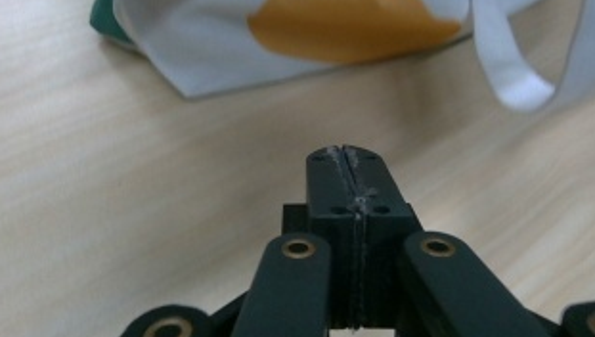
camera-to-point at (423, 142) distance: 0.205 metres
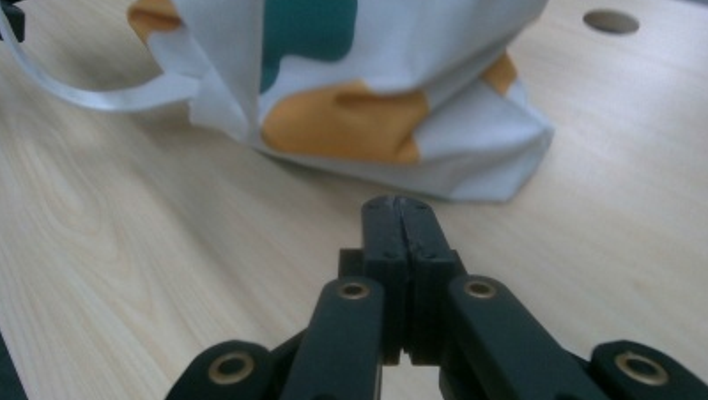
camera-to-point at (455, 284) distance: 0.072 metres
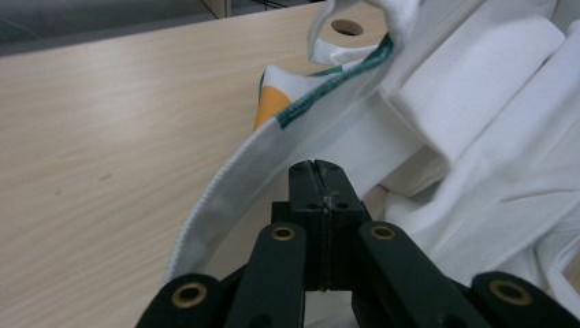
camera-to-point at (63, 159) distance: 0.254 metres
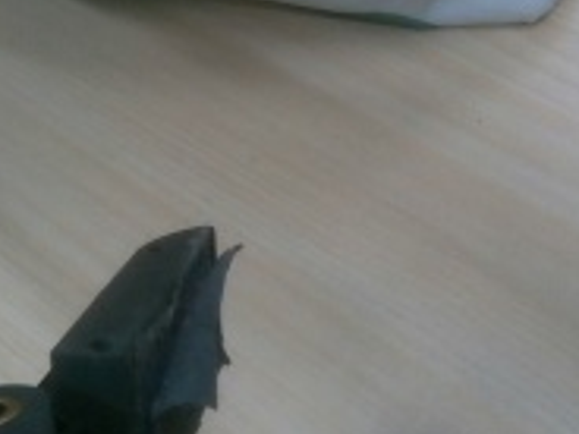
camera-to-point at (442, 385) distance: 0.145 metres
